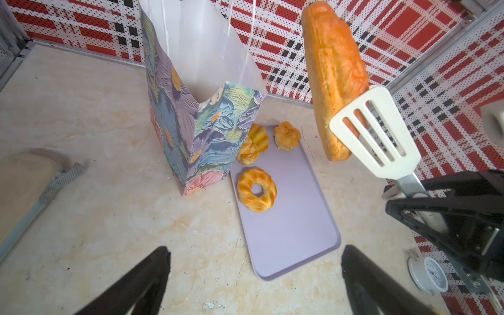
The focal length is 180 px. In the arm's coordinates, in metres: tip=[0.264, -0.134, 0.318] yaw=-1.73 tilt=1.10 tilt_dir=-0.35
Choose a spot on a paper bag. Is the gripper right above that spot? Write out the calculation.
Paper bag: at (196, 114)
Where the gripper would land: (197, 278)
Gap right in the image ≈ -0.049 m
Gap up in the image ≈ 0.132 m
Image right, in the arm's axes = (cos(yaw), sin(yaw)) = (cos(-1.73), sin(-1.73)) = (-0.159, -0.987)
Image up, in the arm's axes = (-sin(yaw), cos(yaw)) = (0.987, -0.159)
Move = gap right × image right + gap up × image up = -0.049 × (-0.159, -0.987) + 0.132 × (0.987, -0.159) = (0.138, 0.027) m
Goal = tip + move = (0.264, -0.134) + (0.138, 0.027) = (0.402, -0.107) m
Distance to move = √(0.138² + 0.027²) = 0.141 m
Lined up (within 0.02 m)? 0.141 ≥ 0.02, so no
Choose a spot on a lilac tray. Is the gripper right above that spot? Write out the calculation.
Lilac tray: at (291, 231)
Where the gripper would land: (197, 278)
Gap right in the image ≈ 0.212 m
Gap up in the image ≈ 0.092 m
Image right, in the arm's axes = (cos(yaw), sin(yaw)) = (cos(-1.73), sin(-1.73)) = (-0.159, -0.987)
Image up, in the arm's axes = (-sin(yaw), cos(yaw)) = (0.987, -0.159)
Move = gap right × image right + gap up × image up = 0.212 × (-0.159, -0.987) + 0.092 × (0.987, -0.159) = (0.057, -0.224) m
Goal = tip + move = (0.264, -0.134) + (0.057, -0.224) = (0.321, -0.358) m
Distance to move = √(0.057² + (-0.224)²) = 0.231 m
Lined up (within 0.02 m)? 0.231 ≥ 0.02, so no
